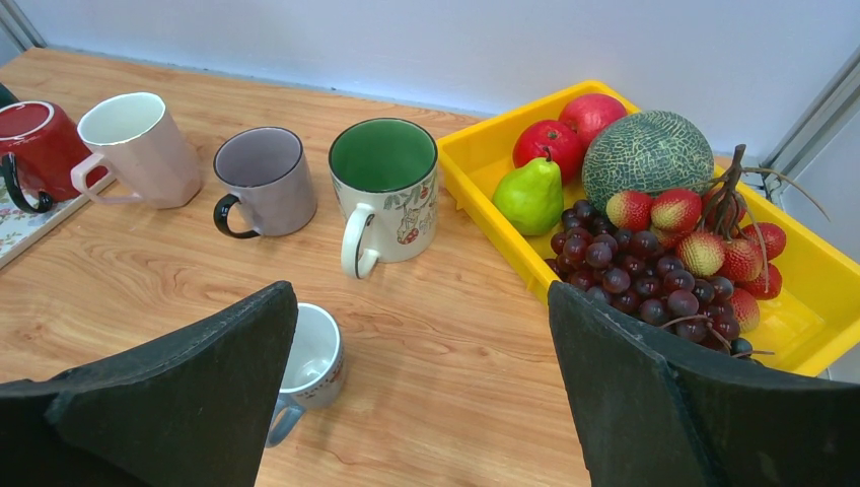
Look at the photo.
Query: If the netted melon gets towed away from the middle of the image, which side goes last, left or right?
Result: left
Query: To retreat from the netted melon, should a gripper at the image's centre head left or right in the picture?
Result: left
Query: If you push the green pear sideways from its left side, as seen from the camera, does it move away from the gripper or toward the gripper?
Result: away from the gripper
